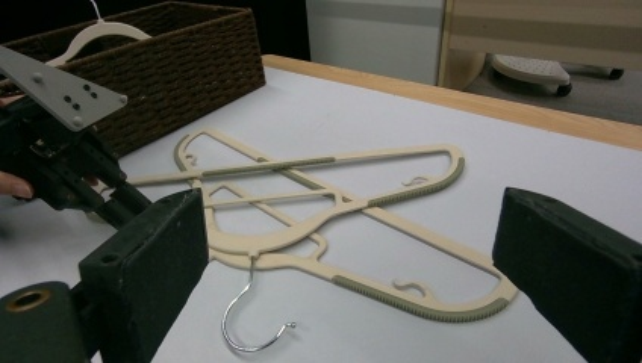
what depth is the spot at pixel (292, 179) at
355 mm.
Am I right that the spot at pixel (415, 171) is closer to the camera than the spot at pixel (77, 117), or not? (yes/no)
No.
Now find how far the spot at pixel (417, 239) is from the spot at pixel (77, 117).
275 mm.
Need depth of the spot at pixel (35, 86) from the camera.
221 mm.
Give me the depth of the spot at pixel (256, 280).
259 mm.
